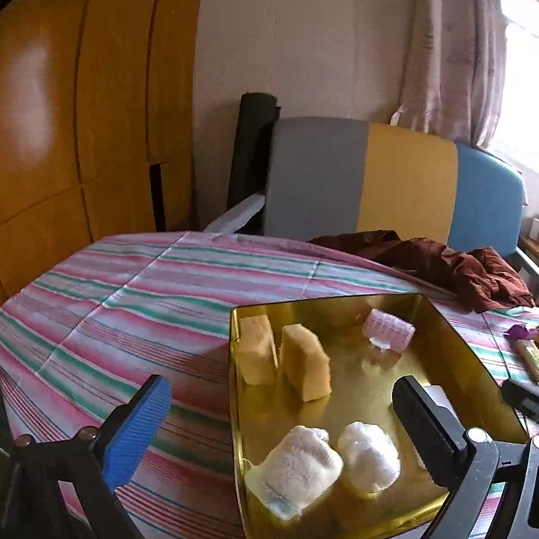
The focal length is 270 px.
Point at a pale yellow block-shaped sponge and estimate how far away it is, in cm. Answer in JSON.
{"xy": [305, 362], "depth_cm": 24.1}
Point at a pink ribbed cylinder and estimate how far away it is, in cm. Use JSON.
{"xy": [389, 332], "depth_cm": 32.2}
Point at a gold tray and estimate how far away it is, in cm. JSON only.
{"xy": [346, 520], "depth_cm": 16.4}
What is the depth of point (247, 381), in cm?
28.2
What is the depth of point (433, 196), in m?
0.847
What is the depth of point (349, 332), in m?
0.364
